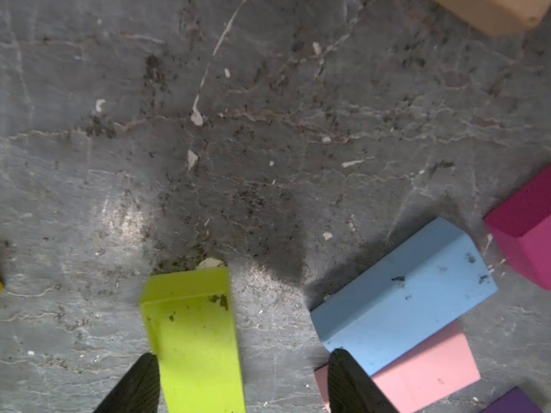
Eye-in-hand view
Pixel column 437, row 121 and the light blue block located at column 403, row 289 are 5 centimeters apart.
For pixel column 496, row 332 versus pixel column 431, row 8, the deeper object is pixel column 496, row 332.
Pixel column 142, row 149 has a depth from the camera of 9 centimeters.
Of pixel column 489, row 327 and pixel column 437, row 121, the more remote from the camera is pixel column 489, row 327.
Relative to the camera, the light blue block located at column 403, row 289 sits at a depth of 11 centimeters.
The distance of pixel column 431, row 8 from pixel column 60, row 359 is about 17 centimeters.
